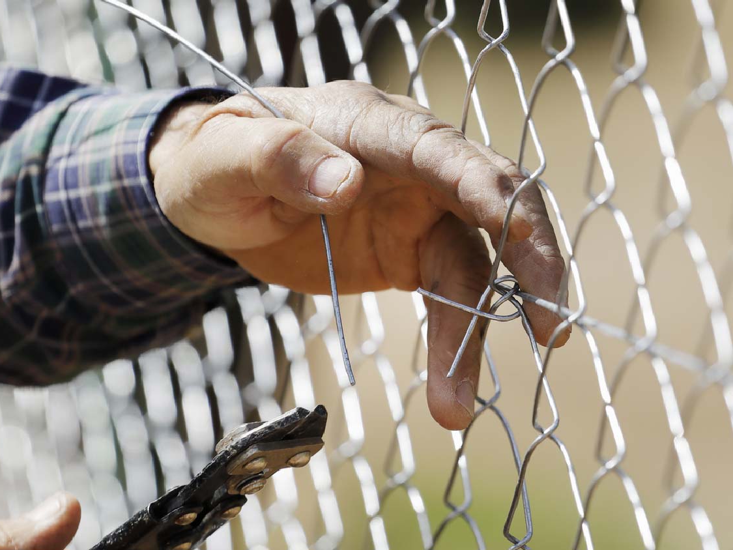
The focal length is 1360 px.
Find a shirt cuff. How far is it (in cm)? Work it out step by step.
Position in the image: (124, 209)
Edges: (89, 96), (156, 313)
Span in the image = sqrt((156 - 89)^2 + (313 - 96)^2) = 227 px
True span ≈ 9.0 cm
Depth = focal length * true span / span in the image = 1360 * 9.0 / 227 = 53.9 cm
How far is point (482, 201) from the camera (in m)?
0.39
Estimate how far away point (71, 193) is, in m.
0.55
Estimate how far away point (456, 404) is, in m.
0.41
